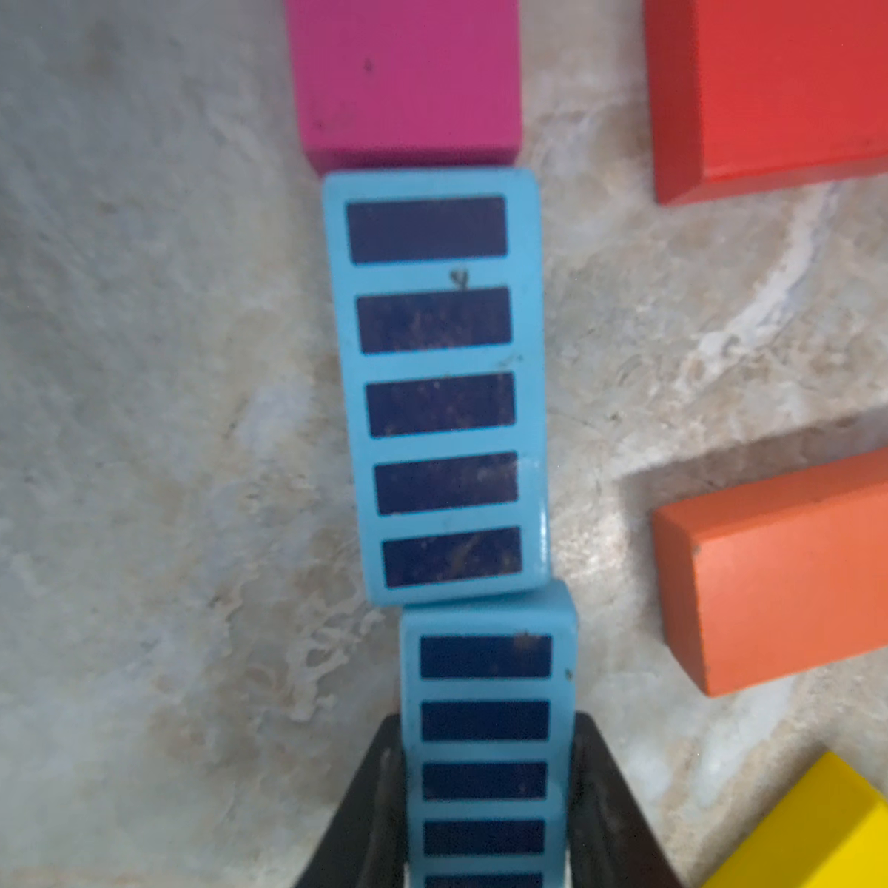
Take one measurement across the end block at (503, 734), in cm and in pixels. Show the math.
True span ≈ 2.8 cm
Opposite edges: (402, 734), (573, 734)
Apparent span = 573 - 402 = 171 px
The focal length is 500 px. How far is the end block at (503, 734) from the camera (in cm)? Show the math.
Depth = focal length × true span / apparent span = 500 × 2.8 / 171 = 8.2 cm
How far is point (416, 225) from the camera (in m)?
0.066
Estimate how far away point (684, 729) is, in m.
0.106
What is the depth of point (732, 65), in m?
0.067
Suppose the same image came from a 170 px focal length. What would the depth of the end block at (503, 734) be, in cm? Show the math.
Depth = focal length × true span / apparent span = 170 × 2.8 / 171 = 2.8 cm
